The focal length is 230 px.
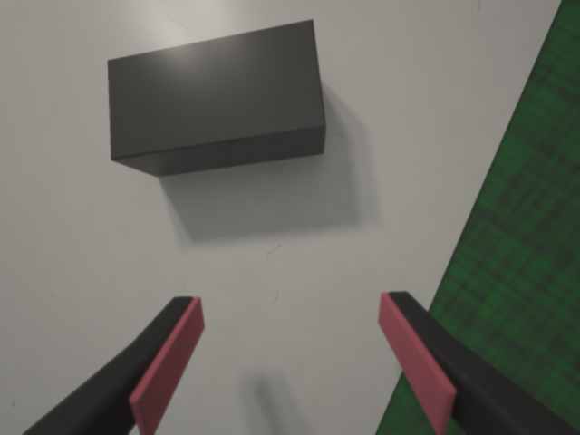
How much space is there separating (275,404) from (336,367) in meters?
0.034

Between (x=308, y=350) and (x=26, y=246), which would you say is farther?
(x=26, y=246)

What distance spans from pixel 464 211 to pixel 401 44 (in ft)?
0.283

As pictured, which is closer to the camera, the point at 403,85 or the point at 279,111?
the point at 279,111

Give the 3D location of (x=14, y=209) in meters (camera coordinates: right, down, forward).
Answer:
(-0.156, -0.004, 0.128)

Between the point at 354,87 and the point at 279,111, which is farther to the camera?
the point at 354,87

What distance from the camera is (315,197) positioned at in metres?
0.110

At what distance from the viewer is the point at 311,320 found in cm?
10.6

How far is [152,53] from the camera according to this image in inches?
3.67

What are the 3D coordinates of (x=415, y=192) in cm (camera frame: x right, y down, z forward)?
(5.8, -1.2, 10.5)

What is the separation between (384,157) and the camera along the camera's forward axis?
0.354ft

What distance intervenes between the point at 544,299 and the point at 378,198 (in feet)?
0.268

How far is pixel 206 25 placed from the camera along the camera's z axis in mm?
124

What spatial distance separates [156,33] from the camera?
0.127 m

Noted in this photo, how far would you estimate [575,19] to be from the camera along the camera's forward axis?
10.5 centimetres

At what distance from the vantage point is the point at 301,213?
110 mm

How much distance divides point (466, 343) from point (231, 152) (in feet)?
0.434
